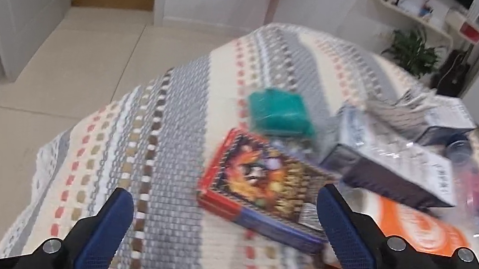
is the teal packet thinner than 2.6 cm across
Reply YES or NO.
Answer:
NO
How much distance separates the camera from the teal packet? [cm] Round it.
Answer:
21
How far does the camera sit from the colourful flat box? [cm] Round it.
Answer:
17
